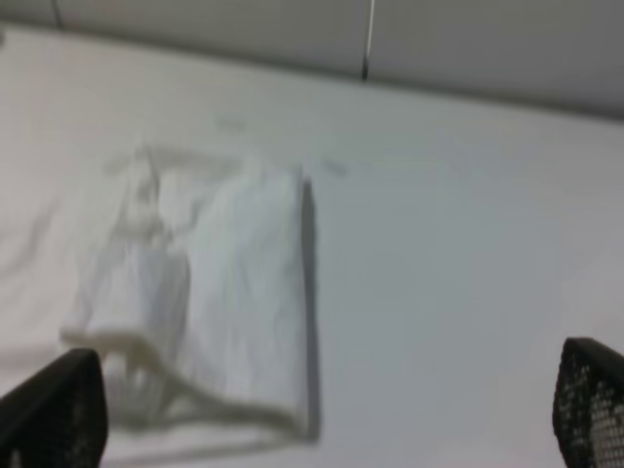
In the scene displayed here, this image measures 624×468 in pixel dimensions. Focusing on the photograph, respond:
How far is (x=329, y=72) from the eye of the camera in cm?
68.1

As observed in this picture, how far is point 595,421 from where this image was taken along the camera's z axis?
0.107 metres

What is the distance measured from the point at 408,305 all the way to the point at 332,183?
6.56 inches

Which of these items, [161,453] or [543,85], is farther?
[543,85]

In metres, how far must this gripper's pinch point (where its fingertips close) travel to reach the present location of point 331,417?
0.293

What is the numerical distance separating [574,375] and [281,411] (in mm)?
307

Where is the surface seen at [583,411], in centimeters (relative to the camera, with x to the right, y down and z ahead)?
(5.1, 3.3, 11.1)

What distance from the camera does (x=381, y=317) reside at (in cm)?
46.2

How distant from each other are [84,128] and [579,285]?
0.522m

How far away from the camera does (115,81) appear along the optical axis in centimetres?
72.7

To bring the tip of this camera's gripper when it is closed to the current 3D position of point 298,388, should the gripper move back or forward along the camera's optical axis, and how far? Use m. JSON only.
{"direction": "forward", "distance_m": 0.293}

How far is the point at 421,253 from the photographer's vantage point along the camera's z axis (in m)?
0.514

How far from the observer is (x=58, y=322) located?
1.486ft

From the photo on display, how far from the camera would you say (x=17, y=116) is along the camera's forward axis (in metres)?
0.666

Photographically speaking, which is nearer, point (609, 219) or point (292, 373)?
point (292, 373)

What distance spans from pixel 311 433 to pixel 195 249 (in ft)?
0.640

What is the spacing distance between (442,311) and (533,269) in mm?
96

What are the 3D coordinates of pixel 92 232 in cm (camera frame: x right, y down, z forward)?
(-19.3, -0.5, 52.4)

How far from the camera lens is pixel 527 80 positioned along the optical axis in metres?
0.636

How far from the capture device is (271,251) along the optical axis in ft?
1.665

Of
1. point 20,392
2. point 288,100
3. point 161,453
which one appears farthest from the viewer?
point 288,100

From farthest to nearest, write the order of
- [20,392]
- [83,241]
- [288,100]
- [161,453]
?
1. [288,100]
2. [83,241]
3. [161,453]
4. [20,392]

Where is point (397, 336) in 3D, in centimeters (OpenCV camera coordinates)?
(6.7, 7.5, 44.8)

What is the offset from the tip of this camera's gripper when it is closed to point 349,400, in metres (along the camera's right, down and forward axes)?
(0.023, 0.082, 0.289)

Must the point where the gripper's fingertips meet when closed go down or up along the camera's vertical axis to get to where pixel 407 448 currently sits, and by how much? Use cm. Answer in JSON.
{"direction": "down", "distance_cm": 10.6}

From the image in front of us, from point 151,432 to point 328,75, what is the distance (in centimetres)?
45.8
